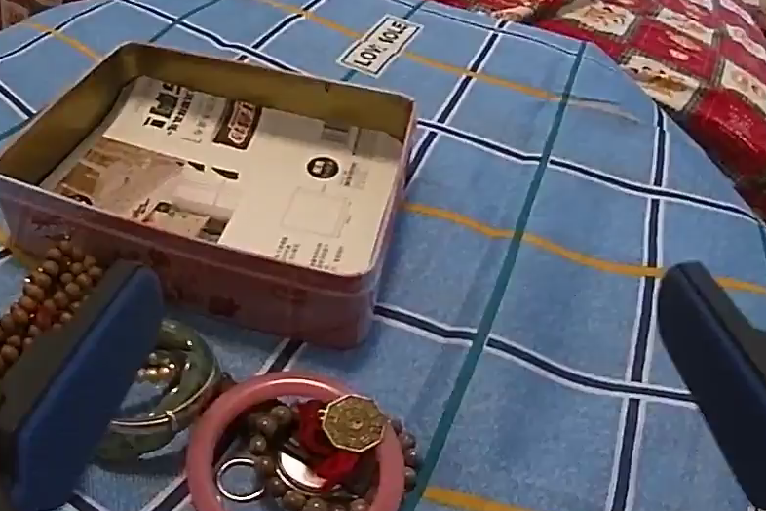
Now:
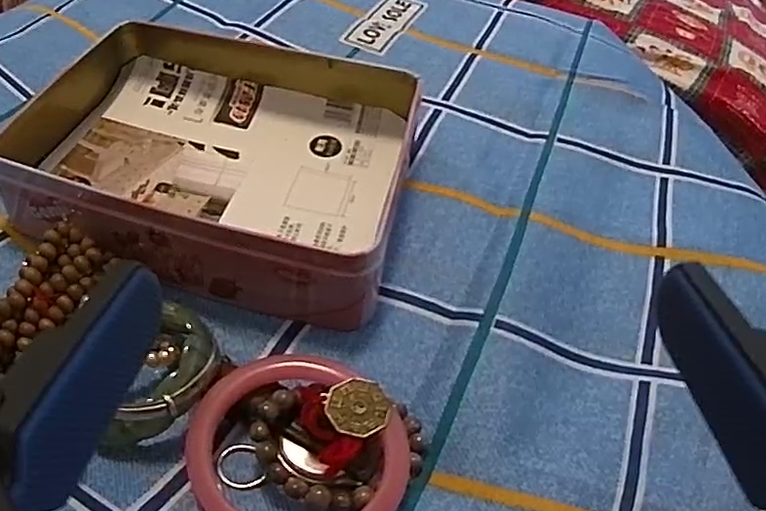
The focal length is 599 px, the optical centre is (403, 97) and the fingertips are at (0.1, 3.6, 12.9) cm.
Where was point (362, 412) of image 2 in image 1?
[357, 427]
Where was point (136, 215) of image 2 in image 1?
[137, 234]
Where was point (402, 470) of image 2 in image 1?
[396, 484]
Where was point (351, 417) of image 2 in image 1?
[347, 433]
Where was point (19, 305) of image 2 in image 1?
[22, 321]
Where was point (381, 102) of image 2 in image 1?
[377, 124]
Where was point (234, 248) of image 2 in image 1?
[232, 267]
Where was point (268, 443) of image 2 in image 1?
[267, 457]
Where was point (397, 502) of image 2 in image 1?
out of view
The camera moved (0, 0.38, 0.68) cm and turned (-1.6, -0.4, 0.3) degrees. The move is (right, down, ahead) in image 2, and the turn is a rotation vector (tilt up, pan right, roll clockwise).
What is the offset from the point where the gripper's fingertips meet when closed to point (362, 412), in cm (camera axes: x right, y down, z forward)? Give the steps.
In image 1: (357, 427)
Lens distortion: too large to triangulate
Depth ≈ 18.6 cm
Right of the camera ≈ -1.4 cm
Down from the camera ≈ 10.9 cm
Offset = (right, down, depth) − fingertips = (-1.4, 10.9, 18.6) − (0.1, 3.6, 12.9) = (-1.5, 7.3, 5.7) cm
If I closed now, would that point be between the fingertips? no
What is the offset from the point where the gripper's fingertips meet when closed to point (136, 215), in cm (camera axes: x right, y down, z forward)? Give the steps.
In image 1: (137, 234)
Lens distortion: too large to triangulate
Depth ≈ 22.7 cm
Right of the camera ≈ -11.0 cm
Down from the camera ≈ 4.9 cm
Offset = (right, down, depth) − fingertips = (-11.0, 4.9, 22.7) − (0.1, 3.6, 12.9) = (-11.1, 1.3, 9.8) cm
If I closed now, would that point be between the fingertips? no
